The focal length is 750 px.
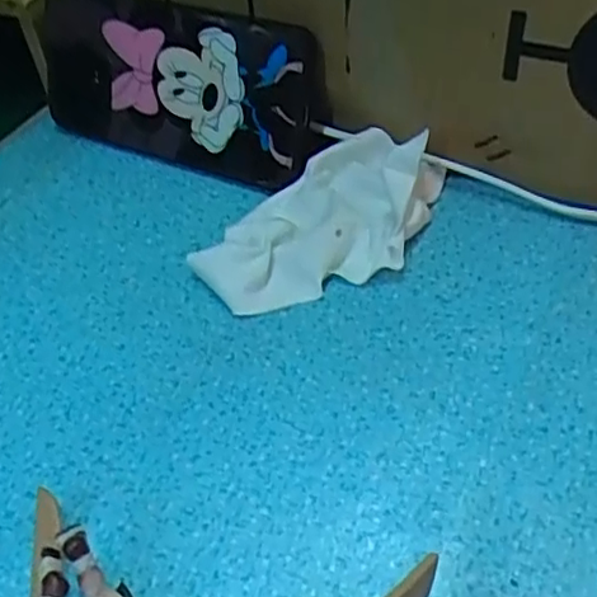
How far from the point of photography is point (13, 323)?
0.31 meters

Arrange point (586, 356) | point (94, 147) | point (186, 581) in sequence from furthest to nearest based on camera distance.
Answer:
point (94, 147) → point (586, 356) → point (186, 581)

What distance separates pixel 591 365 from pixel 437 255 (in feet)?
0.26

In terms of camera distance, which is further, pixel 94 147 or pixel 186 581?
pixel 94 147

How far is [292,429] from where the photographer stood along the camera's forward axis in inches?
10.37

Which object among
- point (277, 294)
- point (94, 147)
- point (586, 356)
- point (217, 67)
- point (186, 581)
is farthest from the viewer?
point (94, 147)

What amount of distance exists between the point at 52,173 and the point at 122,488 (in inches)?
7.69

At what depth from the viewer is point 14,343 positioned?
0.996 feet

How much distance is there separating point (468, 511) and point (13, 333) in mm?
191

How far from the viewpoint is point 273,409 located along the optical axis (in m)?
0.27

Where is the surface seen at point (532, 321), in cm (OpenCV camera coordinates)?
(9.0, 0.9, 28.7)

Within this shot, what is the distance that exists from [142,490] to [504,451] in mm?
122

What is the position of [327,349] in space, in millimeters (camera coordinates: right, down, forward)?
(11, 20, 288)

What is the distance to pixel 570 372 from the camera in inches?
10.67

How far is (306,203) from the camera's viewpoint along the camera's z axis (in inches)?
13.20

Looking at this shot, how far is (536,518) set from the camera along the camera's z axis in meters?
0.23

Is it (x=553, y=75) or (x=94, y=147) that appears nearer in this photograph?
(x=553, y=75)

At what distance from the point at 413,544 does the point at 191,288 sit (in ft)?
0.47

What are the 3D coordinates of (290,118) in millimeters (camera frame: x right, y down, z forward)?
(-4, -81, 336)

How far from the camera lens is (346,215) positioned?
0.32 metres

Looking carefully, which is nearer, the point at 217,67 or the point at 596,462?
the point at 596,462

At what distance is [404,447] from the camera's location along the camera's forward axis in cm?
25.5

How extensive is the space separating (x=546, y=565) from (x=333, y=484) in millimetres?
69
